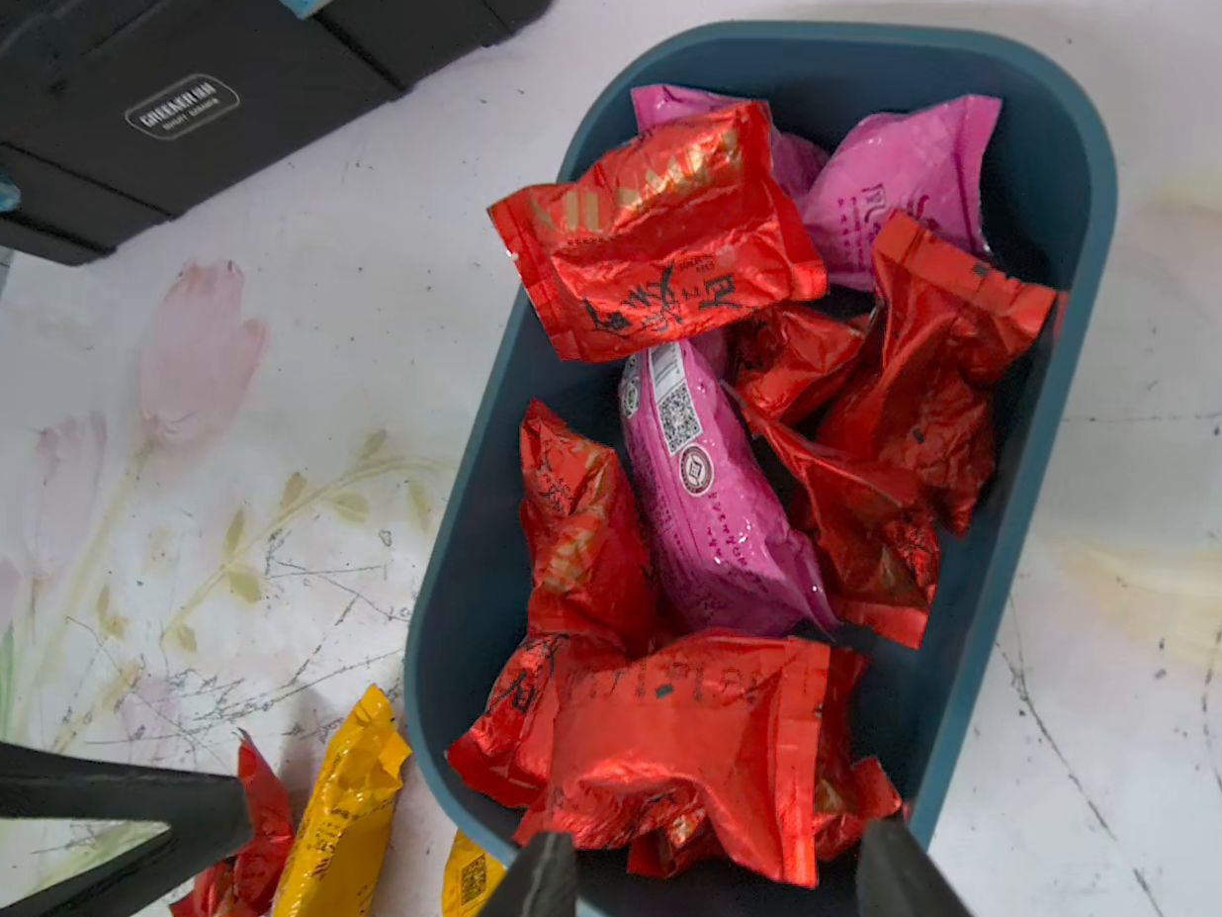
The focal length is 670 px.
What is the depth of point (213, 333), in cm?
38.6
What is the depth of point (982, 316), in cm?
19.2
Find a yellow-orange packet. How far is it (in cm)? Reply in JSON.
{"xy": [340, 845], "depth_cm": 24.1}
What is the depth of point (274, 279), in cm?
37.4
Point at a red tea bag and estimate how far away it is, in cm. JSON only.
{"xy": [690, 729], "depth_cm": 16.3}
